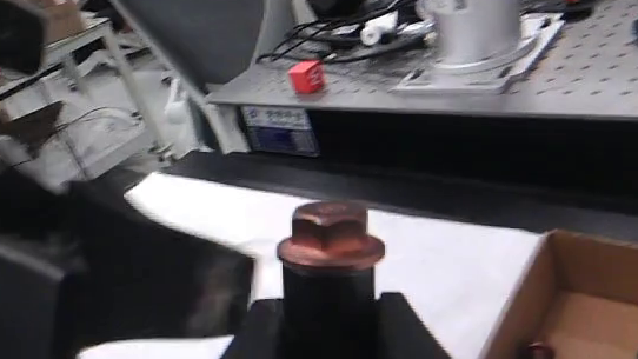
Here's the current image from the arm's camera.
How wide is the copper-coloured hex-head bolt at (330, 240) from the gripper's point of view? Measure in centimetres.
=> Approx. 1.7 cm
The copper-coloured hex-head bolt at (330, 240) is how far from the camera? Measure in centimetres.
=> Approx. 10.5 cm
